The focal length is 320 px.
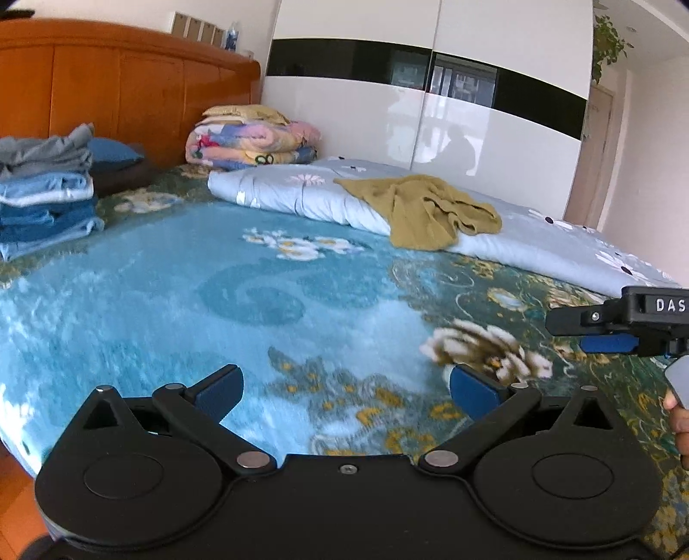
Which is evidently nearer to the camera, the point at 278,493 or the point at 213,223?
the point at 278,493

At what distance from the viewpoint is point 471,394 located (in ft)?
0.379

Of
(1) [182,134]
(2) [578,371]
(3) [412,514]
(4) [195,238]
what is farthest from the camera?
(1) [182,134]

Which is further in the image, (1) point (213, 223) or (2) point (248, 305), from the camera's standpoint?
(1) point (213, 223)

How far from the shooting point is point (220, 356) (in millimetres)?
267

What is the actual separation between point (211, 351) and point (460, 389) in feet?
0.738

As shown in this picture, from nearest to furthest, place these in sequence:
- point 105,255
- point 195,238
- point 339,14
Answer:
point 105,255 → point 195,238 → point 339,14

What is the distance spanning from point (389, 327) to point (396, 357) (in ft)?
0.181

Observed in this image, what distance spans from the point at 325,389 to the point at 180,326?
6.41 inches

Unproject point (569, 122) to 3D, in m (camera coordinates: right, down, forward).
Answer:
(1.333, -1.011, 1.426)

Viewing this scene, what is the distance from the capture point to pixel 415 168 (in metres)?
1.821

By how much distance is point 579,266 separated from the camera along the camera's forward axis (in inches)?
23.40

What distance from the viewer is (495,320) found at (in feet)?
1.327

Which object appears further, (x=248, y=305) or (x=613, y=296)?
(x=613, y=296)

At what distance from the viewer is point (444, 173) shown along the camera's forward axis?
1790 mm

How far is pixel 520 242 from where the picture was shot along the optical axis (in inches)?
24.83

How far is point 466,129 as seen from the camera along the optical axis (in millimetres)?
1646

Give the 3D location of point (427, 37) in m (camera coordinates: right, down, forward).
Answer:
(0.463, -1.503, 1.450)

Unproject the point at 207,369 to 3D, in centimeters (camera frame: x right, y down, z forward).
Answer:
(-12.1, 6.8, 24.8)

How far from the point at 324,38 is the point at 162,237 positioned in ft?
6.078

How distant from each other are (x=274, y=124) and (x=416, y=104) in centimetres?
88.5

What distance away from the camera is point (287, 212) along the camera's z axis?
715 mm

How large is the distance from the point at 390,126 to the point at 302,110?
575mm
